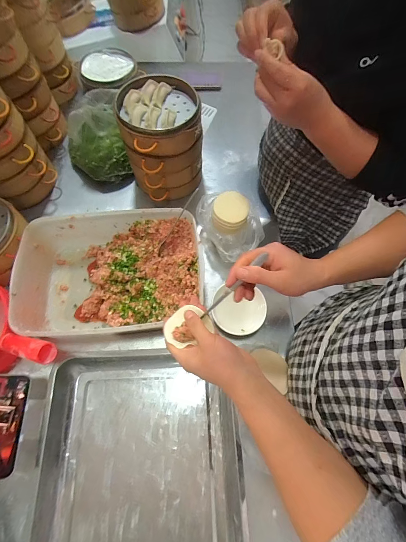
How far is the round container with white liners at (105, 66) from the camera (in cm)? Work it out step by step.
Edges: (79, 69), (137, 69)
Actual size ≈ 17.6 cm
Size in the image = 137 - 79 = 58 px
Focal length ≈ 270 px
Depth = focal length * actual size / size in the image = 270 * 17.6 / 58 = 81.9 cm
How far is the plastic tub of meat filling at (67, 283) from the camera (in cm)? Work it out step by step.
Edges: (9, 282), (204, 266)
Actual size ≈ 42.2 cm
Size in the image = sqrt((204 - 9)^2 + (282 - 266)^2) = 196 px
Depth = focal length * actual size / size in the image = 270 * 42.2 / 196 = 58.1 cm
